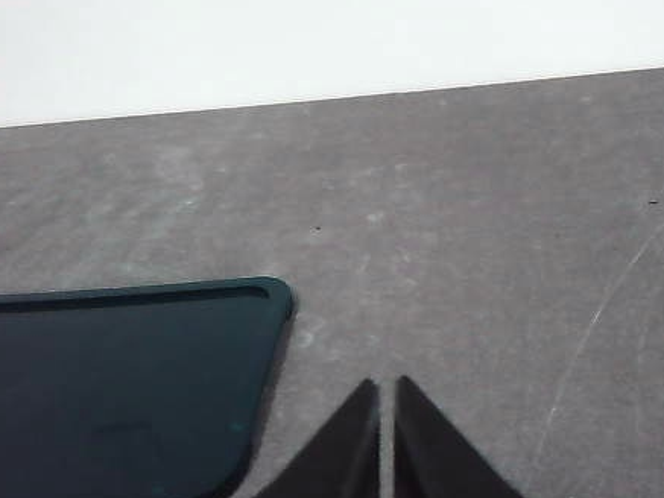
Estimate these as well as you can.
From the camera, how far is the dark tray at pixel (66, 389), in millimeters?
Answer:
Roughly 356 mm.
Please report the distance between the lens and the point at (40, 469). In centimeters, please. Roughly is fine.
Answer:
Roughly 31 cm.
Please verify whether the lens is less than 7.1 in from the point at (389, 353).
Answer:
No.
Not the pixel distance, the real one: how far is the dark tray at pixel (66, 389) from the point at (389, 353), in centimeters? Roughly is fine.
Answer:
Roughly 16 cm.
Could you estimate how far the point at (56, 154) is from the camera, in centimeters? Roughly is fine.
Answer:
Roughly 68 cm.
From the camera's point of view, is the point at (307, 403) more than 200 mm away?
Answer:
Yes.
